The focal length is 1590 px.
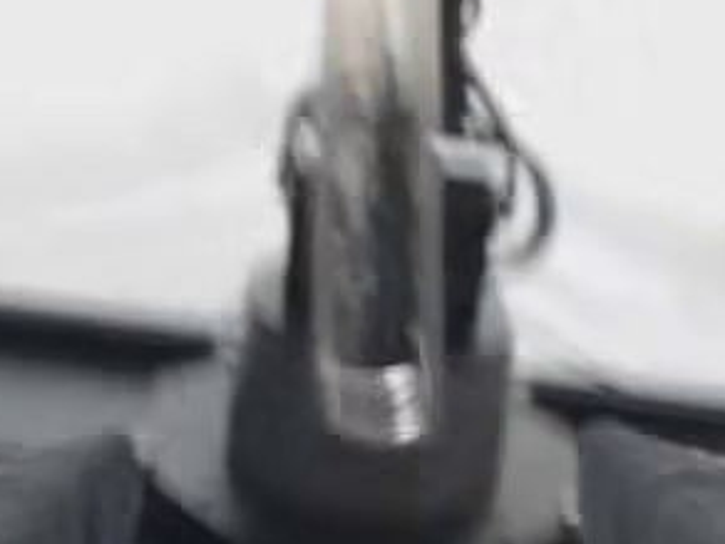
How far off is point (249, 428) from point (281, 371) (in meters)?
0.036

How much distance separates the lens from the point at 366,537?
655 mm

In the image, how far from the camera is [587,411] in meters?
0.836

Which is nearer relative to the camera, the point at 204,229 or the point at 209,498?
the point at 209,498

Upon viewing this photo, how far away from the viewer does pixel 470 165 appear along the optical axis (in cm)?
59.0

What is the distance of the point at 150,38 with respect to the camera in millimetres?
947

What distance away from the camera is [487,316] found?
680 mm

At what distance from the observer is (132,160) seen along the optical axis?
980mm

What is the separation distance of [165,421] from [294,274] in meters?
0.103

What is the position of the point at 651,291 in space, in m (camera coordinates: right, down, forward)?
(0.181, 0.012, 0.991)

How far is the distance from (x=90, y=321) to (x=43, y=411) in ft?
0.270

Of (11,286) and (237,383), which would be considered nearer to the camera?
(237,383)

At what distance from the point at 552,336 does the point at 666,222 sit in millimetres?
107

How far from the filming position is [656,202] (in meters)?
0.970

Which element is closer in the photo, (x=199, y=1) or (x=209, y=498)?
(x=209, y=498)

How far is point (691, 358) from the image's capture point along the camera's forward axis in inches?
36.73

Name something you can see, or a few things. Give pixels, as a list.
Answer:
- fork handle (378,172)

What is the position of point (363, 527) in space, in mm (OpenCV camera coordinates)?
(0, 107, 660)
